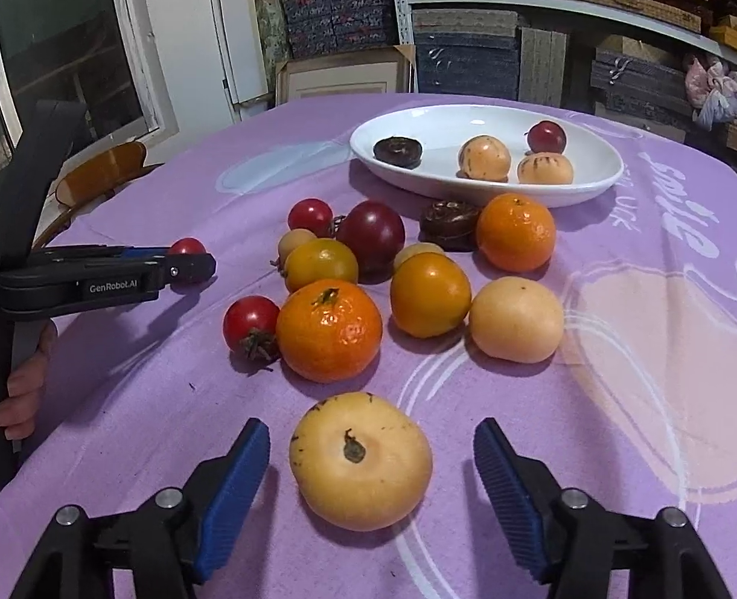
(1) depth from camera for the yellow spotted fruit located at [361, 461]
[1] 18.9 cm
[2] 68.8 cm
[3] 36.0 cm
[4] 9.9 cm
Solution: 4
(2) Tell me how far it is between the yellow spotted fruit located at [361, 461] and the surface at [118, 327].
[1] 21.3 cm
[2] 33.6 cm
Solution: 1
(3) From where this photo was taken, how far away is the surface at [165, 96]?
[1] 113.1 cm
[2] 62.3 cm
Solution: 1
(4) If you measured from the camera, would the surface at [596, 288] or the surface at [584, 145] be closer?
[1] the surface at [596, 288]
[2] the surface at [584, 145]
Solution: 1
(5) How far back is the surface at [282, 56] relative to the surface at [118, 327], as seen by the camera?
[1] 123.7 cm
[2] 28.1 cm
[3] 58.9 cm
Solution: 1
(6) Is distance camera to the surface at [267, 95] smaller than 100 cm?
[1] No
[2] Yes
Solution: 1
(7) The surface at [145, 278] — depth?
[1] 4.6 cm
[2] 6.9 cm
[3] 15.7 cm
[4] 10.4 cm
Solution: 3
